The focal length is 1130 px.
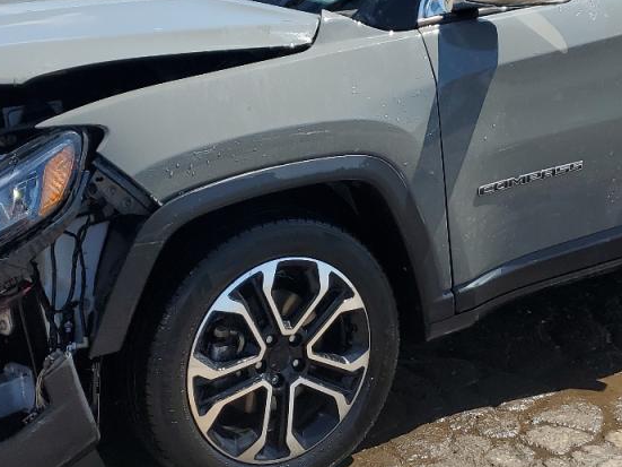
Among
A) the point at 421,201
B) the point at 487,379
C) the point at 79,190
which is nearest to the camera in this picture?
the point at 79,190

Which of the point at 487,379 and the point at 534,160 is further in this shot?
the point at 487,379

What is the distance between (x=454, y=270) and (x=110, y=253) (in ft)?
3.45

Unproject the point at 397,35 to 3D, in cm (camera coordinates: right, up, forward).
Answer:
(25, 56, 314)

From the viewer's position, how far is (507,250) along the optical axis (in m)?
3.41

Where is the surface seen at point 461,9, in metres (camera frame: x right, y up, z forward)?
(0.43, 0.64, 3.20)

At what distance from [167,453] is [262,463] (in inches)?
11.6

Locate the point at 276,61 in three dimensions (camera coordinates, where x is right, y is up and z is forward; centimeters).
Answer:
(-9, 46, 298)

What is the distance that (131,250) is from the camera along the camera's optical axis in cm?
276

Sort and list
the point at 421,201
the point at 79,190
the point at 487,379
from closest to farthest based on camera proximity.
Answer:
1. the point at 79,190
2. the point at 421,201
3. the point at 487,379

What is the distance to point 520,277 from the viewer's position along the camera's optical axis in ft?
11.4

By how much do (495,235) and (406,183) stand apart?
0.40 metres

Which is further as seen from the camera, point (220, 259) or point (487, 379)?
point (487, 379)

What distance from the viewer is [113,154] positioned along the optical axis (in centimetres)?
275

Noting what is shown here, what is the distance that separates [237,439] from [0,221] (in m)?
0.90

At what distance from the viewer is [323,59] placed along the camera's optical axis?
3.03m

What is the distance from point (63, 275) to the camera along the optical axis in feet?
9.14

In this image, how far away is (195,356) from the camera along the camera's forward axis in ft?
9.58

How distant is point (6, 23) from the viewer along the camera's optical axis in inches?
119

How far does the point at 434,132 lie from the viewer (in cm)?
315

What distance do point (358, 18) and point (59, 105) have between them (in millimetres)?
886

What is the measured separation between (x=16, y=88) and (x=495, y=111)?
4.38 ft
